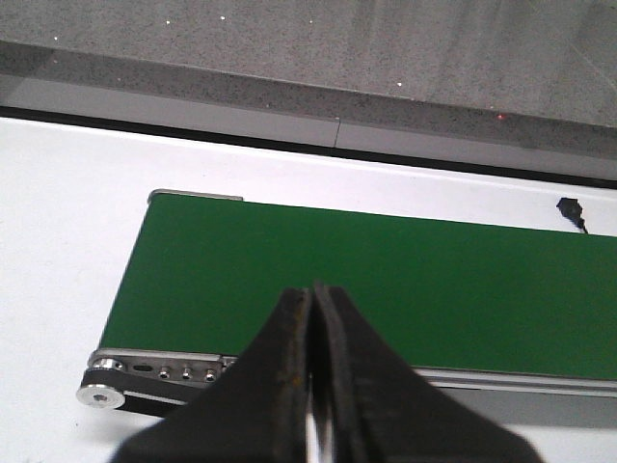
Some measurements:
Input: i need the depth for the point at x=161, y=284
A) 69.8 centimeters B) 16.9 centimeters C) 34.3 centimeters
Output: C)
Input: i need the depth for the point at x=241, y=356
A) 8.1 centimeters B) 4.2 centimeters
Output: A)
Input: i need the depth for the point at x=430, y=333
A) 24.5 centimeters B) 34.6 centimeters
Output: B)
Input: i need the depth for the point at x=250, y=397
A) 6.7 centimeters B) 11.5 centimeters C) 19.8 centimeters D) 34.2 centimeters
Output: A)
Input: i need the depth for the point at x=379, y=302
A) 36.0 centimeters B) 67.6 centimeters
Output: A)
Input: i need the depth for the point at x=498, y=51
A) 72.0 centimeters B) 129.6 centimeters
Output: A)
